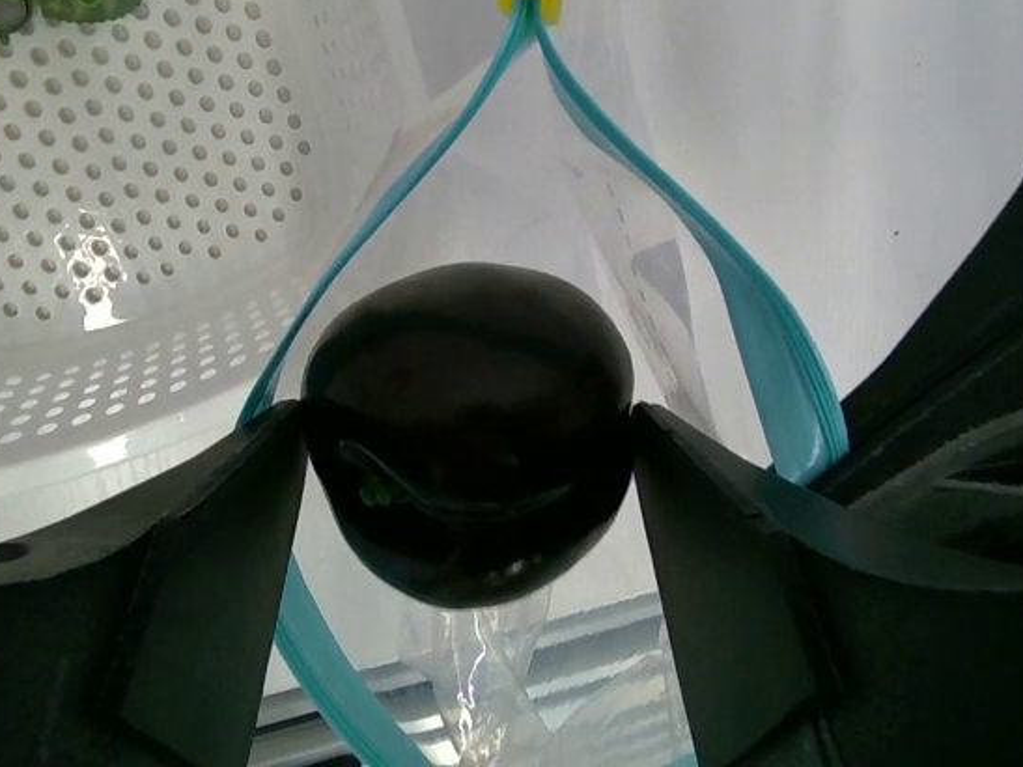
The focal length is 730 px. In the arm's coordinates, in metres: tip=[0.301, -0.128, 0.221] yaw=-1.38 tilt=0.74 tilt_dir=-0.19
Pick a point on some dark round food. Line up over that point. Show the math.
Dark round food: at (463, 394)
Spot straight below the gripper: (475, 420)
Error right in the image: about -0.010 m
Error up in the image: about 0.012 m
Image right, in the arm's axes = (cos(yaw), sin(yaw)) = (cos(-1.38), sin(-1.38)) = (0.190, -0.982)
Image up, in the arm's axes = (-sin(yaw), cos(yaw)) = (0.982, 0.190)
Move = error right * image right + error up * image up = -0.010 * (0.190, -0.982) + 0.012 * (0.982, 0.190) = (0.010, 0.012) m
New position = tip + move = (0.301, -0.128) + (0.010, 0.012) = (0.311, -0.116) m
Length of the move = sqrt(0.010^2 + 0.012^2) = 0.016 m
Lined up before the move (within 0.02 m)? 0.016 < 0.02, so yes
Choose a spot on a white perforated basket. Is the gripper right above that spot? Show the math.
White perforated basket: at (127, 245)
Spot straight below the gripper: (475, 420)
Error right in the image: about -0.088 m
Error up in the image: about 0.020 m
Image right, in the arm's axes = (cos(yaw), sin(yaw)) = (cos(-1.38), sin(-1.38)) = (0.190, -0.982)
Image up, in the arm's axes = (-sin(yaw), cos(yaw)) = (0.982, 0.190)
Move = error right * image right + error up * image up = -0.088 * (0.190, -0.982) + 0.020 * (0.982, 0.190) = (0.003, 0.090) m
New position = tip + move = (0.301, -0.128) + (0.003, 0.090) = (0.304, -0.038) m
Length of the move = sqrt(0.003^2 + 0.090^2) = 0.090 m
Lined up (within 0.02 m)? 0.090 >= 0.02, so no
